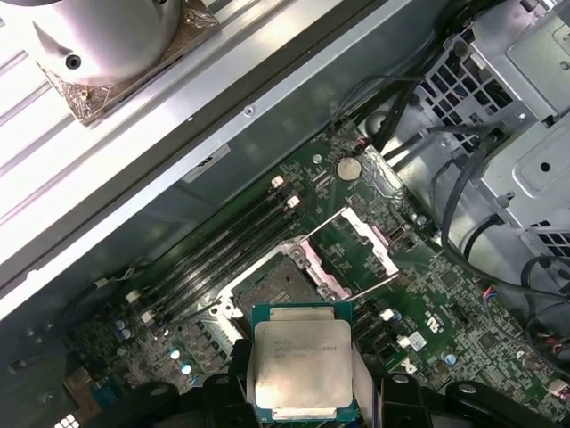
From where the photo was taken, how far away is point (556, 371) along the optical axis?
0.929ft

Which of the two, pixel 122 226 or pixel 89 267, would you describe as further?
pixel 89 267

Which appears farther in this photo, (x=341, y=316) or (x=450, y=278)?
(x=450, y=278)

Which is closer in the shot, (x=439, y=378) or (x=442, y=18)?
(x=442, y=18)

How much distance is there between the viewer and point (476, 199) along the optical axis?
30.8 cm

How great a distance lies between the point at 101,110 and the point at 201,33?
0.116 meters

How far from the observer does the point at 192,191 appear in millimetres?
215

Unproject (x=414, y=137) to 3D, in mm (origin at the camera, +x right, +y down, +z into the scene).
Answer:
(118, -72, 315)

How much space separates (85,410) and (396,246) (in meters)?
0.273

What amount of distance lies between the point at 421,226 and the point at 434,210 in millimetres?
20

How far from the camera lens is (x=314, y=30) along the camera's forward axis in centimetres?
15.2

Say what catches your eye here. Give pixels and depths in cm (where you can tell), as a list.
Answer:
- cpu cover (356, 243): 29.5 cm
- thin locking lever (374, 287)

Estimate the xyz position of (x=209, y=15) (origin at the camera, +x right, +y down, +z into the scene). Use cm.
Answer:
(-6.7, -18.7, 32.4)

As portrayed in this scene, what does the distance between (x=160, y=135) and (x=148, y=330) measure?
0.174 meters

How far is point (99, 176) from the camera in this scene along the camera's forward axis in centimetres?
32.8

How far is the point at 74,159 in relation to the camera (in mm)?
331

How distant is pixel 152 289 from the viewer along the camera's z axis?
0.957 ft

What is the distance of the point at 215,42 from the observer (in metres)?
0.333
